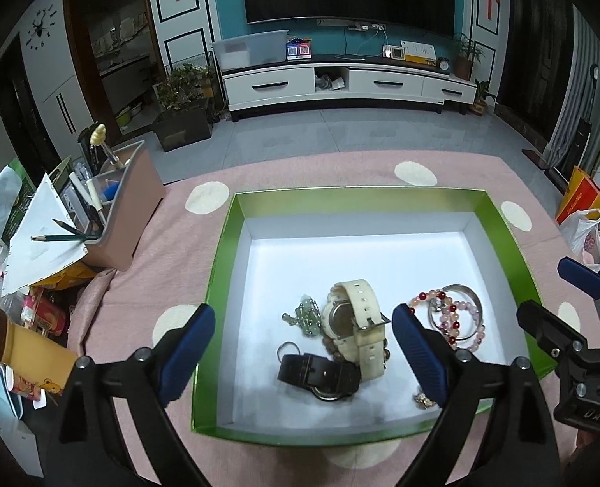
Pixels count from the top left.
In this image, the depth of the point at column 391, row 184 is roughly 33.0 cm.
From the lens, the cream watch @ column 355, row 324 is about 15.3 cm away.
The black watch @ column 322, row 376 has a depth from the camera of 12.8 cm.
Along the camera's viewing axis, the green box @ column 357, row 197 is 22.3 cm out.
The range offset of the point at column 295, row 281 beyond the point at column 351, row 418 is 8.5 cm.
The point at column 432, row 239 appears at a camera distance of 25.7 cm.
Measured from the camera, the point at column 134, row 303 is 23.3 cm away.
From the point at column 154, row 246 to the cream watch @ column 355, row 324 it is 27.7 cm.
